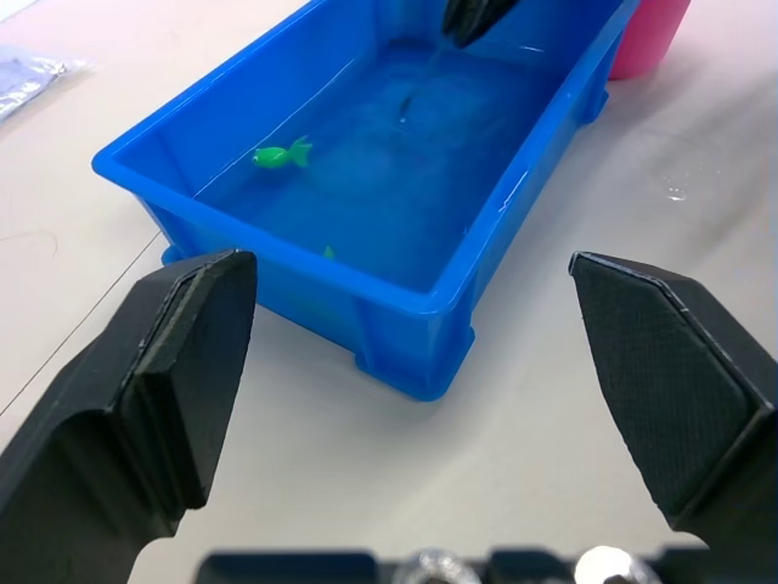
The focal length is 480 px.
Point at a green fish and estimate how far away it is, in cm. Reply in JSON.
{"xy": [274, 157], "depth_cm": 29.5}
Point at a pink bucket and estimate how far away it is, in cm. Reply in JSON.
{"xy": [649, 51], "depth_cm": 32.5}
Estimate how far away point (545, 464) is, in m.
0.196
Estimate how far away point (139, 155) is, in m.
0.234
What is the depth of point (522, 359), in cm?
22.3
